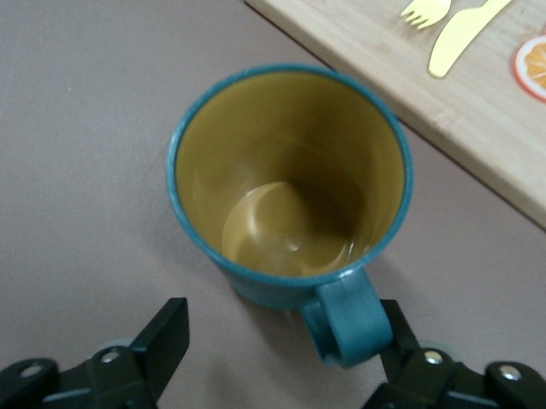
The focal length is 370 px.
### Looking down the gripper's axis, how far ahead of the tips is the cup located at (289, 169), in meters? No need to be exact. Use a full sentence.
To be level with the cup located at (289, 169), the gripper must still advance 0.04 m.

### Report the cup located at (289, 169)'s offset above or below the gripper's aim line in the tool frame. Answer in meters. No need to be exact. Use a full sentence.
In the gripper frame, the vertical correction needed to align with the cup located at (289, 169) is 0.07 m up.

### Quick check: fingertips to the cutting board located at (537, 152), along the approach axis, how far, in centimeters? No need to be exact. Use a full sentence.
To be level with the cutting board located at (537, 152), the gripper must still advance 7 cm.

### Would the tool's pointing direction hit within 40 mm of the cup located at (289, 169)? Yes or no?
No.

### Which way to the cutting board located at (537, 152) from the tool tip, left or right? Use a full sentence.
Horizontally, the cutting board located at (537, 152) is offset from the gripper to the right.

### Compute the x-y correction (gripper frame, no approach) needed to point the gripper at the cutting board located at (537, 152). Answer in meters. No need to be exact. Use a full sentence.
Aligning the claw with the cutting board located at (537, 152) in the gripper frame takes 0.16 m right and 0.08 m up.

